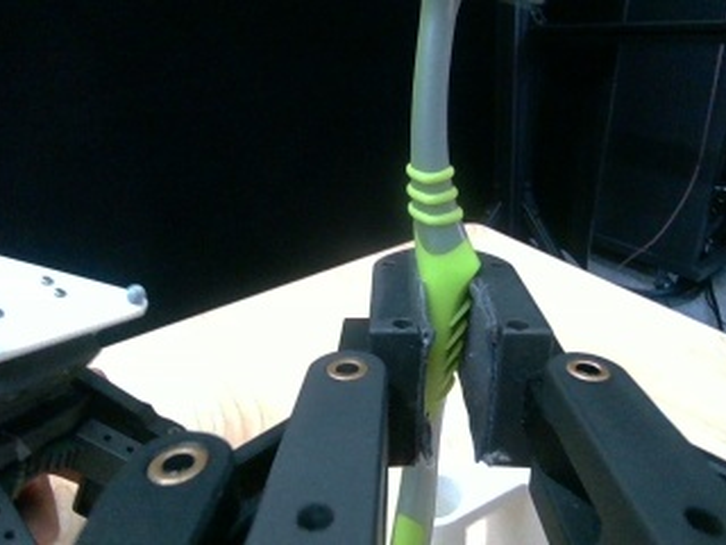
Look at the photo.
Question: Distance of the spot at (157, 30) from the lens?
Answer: 66.8 centimetres

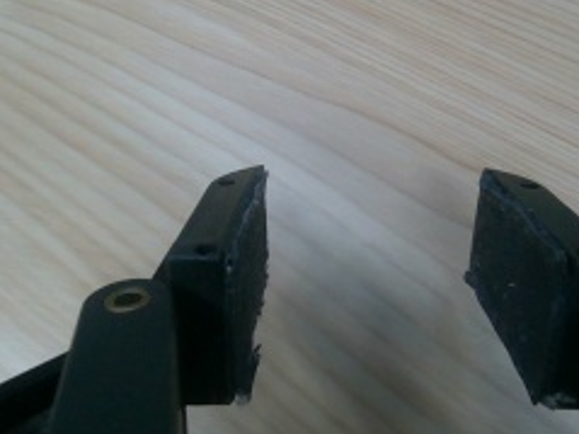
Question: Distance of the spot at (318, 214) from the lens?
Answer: 12.9 centimetres

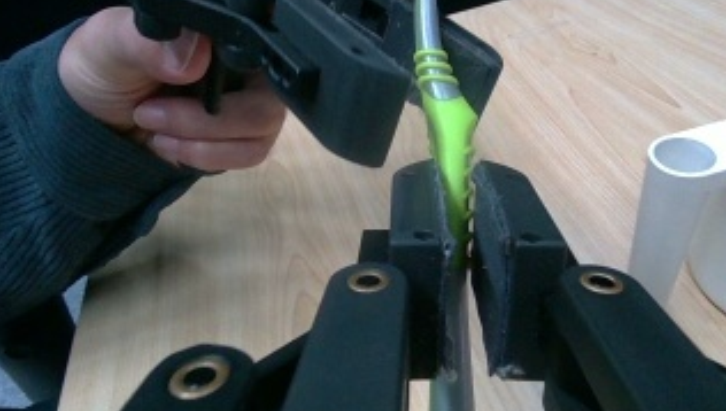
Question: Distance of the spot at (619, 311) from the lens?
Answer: 6.2 centimetres

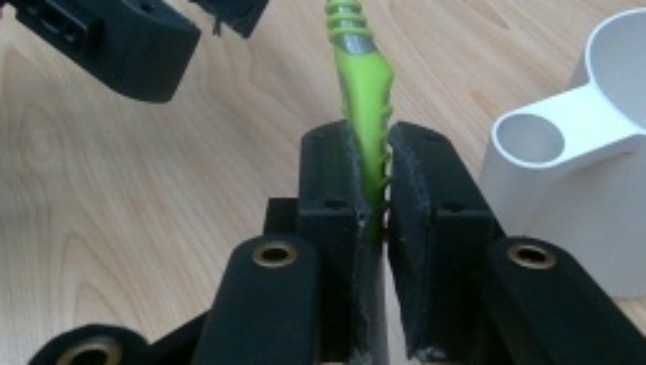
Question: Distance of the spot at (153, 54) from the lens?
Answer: 11.9 centimetres

